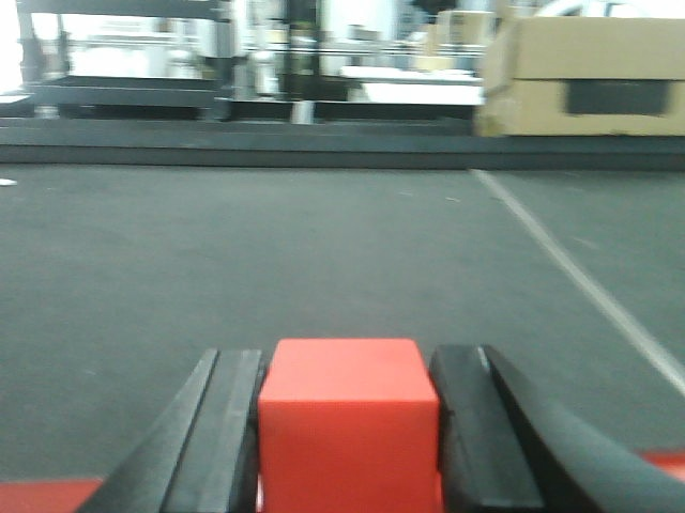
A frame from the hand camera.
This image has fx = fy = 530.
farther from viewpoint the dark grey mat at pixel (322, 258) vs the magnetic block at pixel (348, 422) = dark grey mat
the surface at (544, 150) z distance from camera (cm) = 122.2
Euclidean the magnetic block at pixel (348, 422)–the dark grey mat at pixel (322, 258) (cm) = 68.6
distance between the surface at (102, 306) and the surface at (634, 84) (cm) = 116.0
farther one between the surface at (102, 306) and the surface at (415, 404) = surface at (102, 306)
